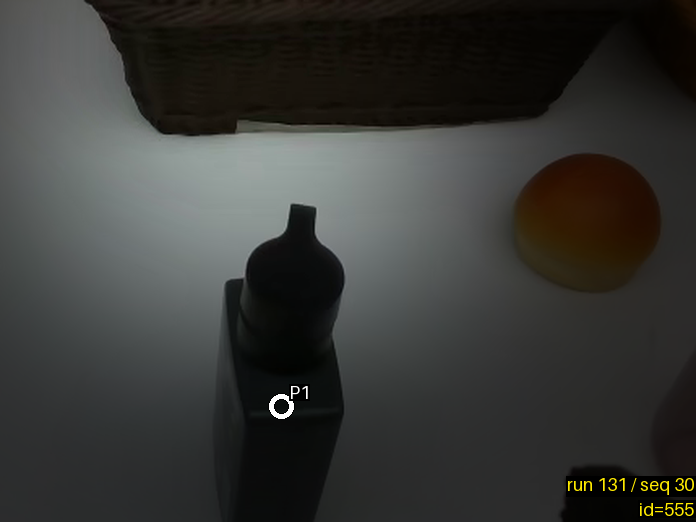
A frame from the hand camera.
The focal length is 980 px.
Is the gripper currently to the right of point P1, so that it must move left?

No.

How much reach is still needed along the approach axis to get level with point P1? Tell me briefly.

About 15.1 centimeters, forward only.

